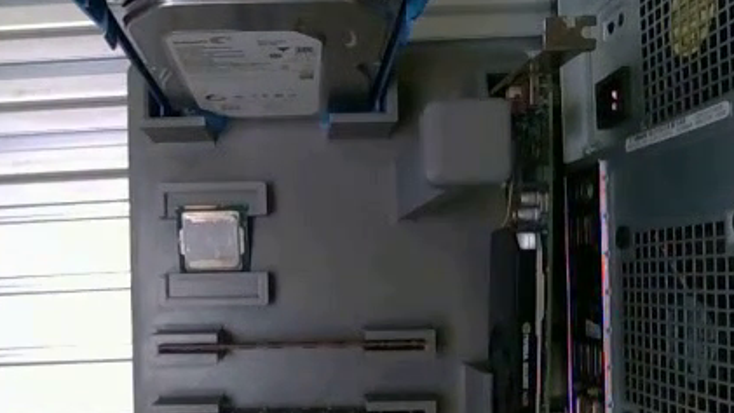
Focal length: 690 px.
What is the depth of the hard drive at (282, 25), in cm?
24.3
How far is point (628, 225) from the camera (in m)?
0.293
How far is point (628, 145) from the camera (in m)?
0.290
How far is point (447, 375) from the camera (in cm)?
36.3
